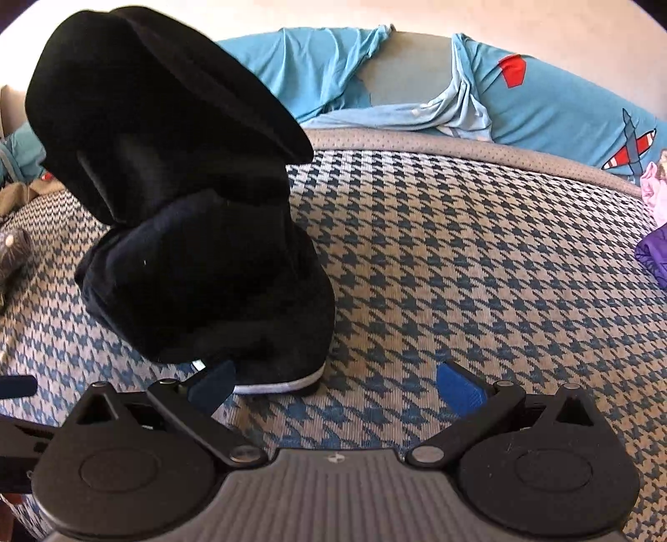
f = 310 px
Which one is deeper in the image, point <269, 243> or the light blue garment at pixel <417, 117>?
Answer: light blue garment at pixel <417, 117>
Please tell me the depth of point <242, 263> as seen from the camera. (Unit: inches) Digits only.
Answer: 7
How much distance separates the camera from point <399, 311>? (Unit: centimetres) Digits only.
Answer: 23
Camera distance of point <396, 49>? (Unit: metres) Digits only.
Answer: 0.32
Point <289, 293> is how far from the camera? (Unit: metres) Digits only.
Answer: 0.20
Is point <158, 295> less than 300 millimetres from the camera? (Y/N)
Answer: Y
